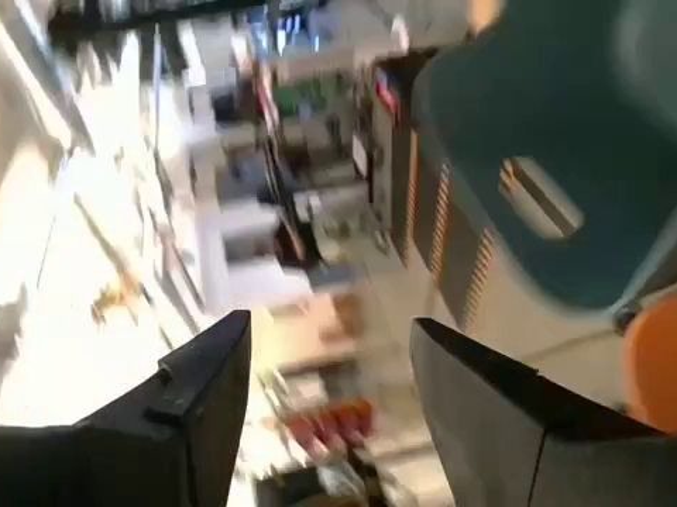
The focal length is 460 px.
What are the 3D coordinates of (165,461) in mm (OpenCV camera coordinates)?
(-20, 24, 51)

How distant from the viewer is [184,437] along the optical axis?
5.7 cm

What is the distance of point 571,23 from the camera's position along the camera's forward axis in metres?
0.263

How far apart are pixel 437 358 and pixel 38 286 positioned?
139.96 inches

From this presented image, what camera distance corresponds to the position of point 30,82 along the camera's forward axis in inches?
133.45

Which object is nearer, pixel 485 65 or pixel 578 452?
pixel 578 452

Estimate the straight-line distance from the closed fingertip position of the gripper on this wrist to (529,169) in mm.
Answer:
192

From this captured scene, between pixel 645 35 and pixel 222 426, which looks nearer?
pixel 222 426

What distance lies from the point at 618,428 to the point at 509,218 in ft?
0.621

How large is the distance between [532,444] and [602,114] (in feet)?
0.838

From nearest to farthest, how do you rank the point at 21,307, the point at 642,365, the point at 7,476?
1. the point at 7,476
2. the point at 642,365
3. the point at 21,307

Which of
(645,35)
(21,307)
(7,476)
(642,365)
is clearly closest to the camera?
(7,476)

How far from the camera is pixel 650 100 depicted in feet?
0.848

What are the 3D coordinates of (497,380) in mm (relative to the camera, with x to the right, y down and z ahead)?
(25, 20, 74)

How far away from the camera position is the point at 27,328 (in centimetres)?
272.7

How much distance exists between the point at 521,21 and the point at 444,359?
24.1cm

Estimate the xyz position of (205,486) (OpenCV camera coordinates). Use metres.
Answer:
(-0.020, 0.035, 0.066)

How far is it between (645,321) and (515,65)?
171mm

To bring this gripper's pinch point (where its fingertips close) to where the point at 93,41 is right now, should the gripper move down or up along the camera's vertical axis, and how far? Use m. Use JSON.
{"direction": "up", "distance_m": 0.389}

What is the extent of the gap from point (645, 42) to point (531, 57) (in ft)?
0.179

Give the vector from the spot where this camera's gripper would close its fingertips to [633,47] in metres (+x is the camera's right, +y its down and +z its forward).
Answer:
(0.158, -0.132, 0.151)

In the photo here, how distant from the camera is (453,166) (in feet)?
0.881

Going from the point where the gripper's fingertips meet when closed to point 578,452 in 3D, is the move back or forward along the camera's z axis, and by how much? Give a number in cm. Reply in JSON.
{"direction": "back", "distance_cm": 5.5}

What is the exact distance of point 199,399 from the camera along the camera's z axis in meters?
0.064

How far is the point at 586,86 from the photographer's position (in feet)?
0.885

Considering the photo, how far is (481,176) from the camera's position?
260 millimetres
